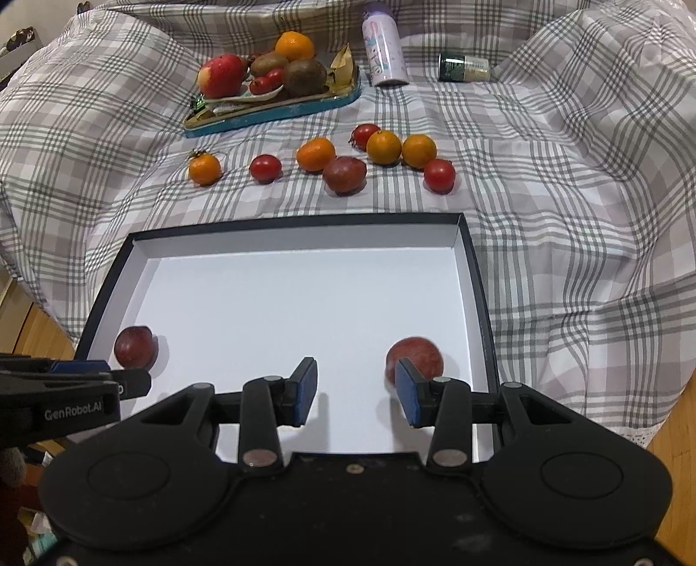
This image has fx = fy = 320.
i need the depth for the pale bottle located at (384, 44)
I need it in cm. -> 44.2 centimeters
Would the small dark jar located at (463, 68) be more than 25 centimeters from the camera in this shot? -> yep
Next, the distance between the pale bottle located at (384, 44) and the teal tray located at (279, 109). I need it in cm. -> 22.2 centimeters
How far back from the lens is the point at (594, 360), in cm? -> 26.5 centimeters
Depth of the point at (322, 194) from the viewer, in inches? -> 13.0 inches
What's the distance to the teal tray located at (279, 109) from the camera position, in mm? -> 431 millimeters
